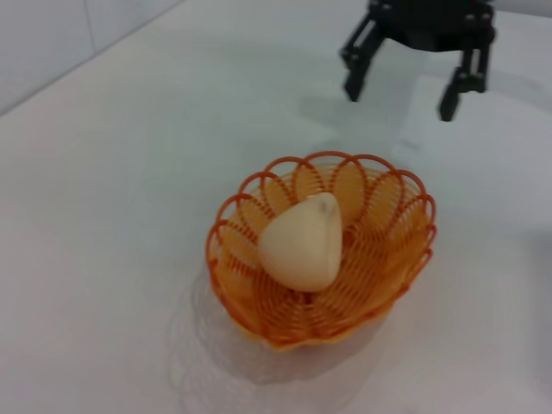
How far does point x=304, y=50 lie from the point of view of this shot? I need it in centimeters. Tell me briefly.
The camera sees point x=304, y=50 at a depth of 66.2 centimeters.

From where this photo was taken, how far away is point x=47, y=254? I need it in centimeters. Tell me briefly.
The camera is separated from point x=47, y=254 by 37.7 centimeters.

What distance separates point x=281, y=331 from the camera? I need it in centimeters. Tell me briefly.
Along the camera's viewing axis, point x=281, y=331 is 30.4 centimeters out.

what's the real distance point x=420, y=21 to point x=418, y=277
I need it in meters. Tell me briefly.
In the real scene, point x=420, y=21 and point x=418, y=277 are separated by 0.189 meters, point to point.

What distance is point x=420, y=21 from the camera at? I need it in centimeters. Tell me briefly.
The estimated depth of point x=420, y=21 from the camera is 39.5 centimeters.

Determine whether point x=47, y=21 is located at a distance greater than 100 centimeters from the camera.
no

